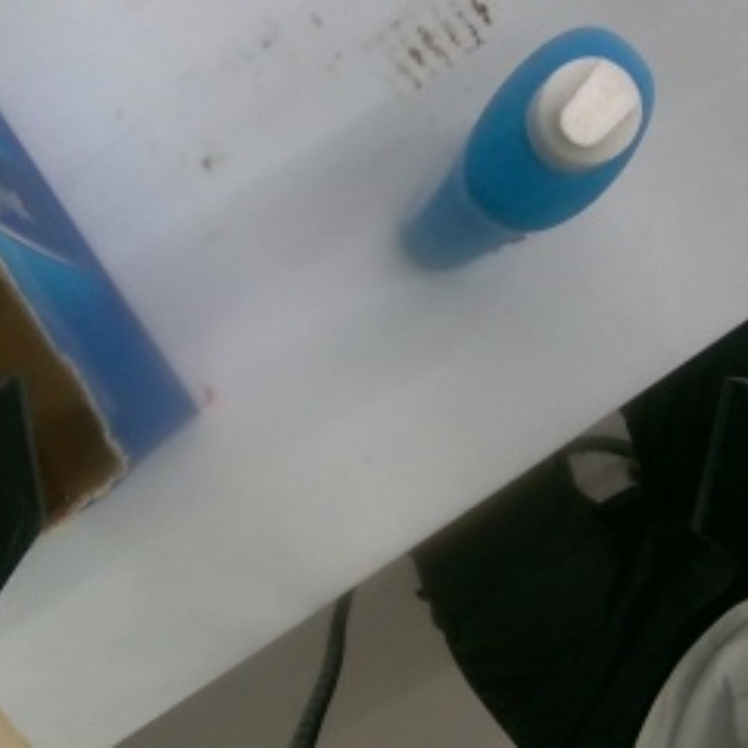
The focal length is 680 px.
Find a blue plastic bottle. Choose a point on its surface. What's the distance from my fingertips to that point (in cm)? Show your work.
Where the fingertips would meet: at (357, 419), depth: about 11.4 cm
Blue plastic bottle: at (562, 123), depth: about 20.2 cm
Forward = object depth - fingertip depth = 20.2 - 11.4 = 8.8 cm
Right of the fingertips: about 6.9 cm
Down from the fingertips: about -8.3 cm
Distance = sqrt(forward^2 + right^2 + down^2) = sqrt(8.8^2 + 6.9^2 + (-8.3)^2) = 13.9 cm
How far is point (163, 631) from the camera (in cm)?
41.2
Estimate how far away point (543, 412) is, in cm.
40.5
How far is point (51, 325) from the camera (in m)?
0.243
